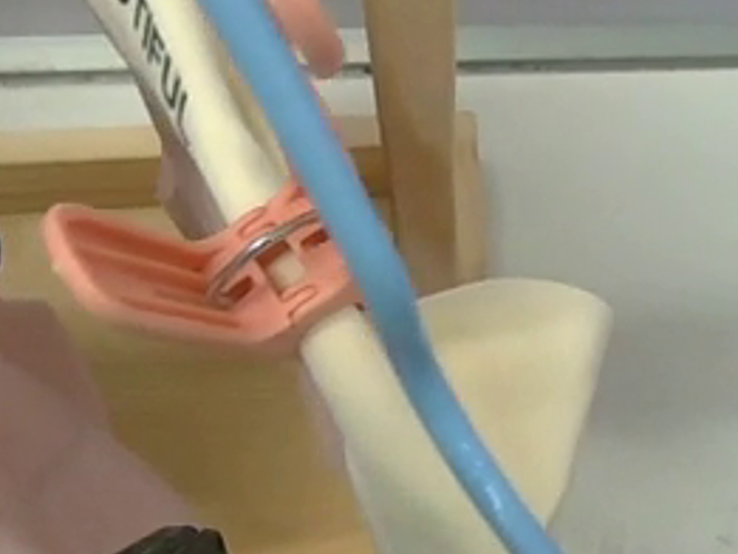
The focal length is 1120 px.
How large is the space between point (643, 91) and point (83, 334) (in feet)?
0.973

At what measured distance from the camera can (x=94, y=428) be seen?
1.046 ft

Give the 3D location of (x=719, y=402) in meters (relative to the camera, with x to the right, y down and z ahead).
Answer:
(0.162, 0.058, 0.498)

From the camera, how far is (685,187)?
541mm

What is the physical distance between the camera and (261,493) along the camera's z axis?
49.2 centimetres

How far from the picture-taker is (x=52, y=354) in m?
0.334

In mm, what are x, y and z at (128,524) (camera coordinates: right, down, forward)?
(-64, 67, 302)

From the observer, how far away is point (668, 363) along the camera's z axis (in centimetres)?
50.7

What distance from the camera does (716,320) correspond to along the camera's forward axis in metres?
0.514

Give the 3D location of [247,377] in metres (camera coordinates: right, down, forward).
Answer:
(-0.054, 0.046, 0.513)

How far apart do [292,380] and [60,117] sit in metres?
0.183

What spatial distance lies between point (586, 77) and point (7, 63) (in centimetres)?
29.1

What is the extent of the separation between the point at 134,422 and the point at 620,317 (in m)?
0.228

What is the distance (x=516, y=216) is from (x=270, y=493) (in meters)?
0.176

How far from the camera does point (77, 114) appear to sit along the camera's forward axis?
0.579 metres

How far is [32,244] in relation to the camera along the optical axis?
548 mm

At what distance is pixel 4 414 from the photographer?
273mm
